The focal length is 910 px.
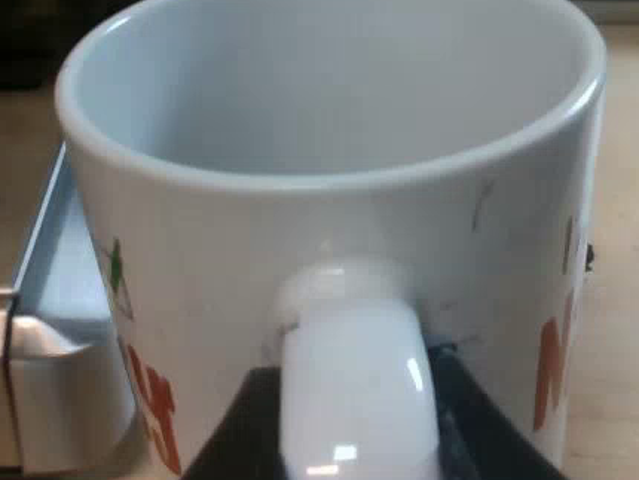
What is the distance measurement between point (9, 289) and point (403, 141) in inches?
4.11

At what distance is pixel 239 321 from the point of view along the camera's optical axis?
0.12 m

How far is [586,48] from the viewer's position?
14.0 centimetres

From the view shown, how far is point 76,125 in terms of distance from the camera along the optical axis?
0.420ft

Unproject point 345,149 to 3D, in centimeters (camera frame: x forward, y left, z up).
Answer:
(18.0, -0.5, 1.8)

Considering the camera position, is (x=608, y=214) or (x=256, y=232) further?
(x=608, y=214)

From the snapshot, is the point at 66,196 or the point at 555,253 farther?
the point at 66,196

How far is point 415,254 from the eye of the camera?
0.12 m

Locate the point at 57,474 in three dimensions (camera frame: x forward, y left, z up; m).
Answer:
(0.250, 0.071, -0.063)

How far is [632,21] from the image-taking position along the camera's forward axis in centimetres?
38.0

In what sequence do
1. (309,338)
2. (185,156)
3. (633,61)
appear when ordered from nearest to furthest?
1. (309,338)
2. (185,156)
3. (633,61)

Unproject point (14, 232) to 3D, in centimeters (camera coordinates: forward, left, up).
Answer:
(23.2, 7.7, 0.2)

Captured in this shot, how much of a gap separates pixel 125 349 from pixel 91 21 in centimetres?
17.3

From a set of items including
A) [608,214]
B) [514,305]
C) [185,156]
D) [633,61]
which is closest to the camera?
[514,305]

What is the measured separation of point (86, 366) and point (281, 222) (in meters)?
0.12

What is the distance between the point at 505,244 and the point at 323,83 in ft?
0.21

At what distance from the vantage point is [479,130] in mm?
165

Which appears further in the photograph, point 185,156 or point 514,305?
point 185,156

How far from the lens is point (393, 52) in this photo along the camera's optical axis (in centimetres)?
16.8

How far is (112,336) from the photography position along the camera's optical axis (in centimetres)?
22.3

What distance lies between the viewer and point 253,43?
0.17 meters

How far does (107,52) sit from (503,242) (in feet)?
0.24

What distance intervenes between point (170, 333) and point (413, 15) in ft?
0.24
